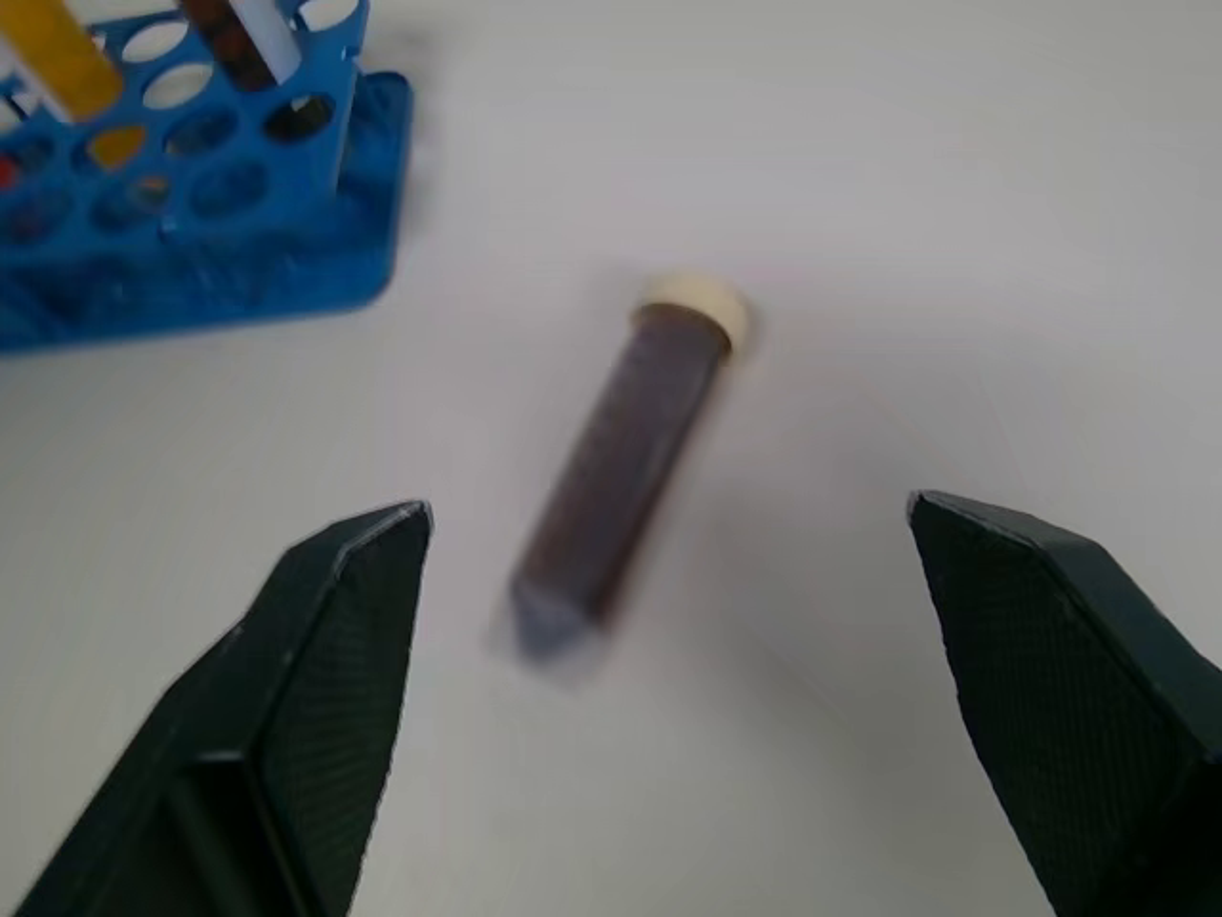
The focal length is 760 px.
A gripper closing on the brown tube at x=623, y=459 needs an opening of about 3 centimeters.
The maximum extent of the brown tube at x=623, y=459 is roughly 12 centimeters.
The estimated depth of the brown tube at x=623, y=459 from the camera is 20 centimeters.
